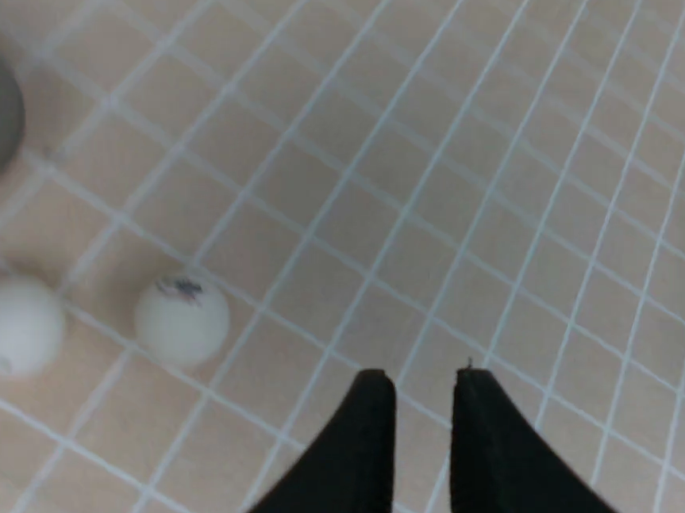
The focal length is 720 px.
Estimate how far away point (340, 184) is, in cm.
41.3
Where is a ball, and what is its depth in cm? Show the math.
Location: (11, 332)
Edge pixels: (11, 277), (11, 377)
Size in pixels = 377 - 277 = 100 px
Physical size ~ 4.2 cm
Distance = focal length * physical size / size in pixels = 720 * 4.2 / 100 = 30.2 cm
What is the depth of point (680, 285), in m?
0.482
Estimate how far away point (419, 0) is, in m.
0.498
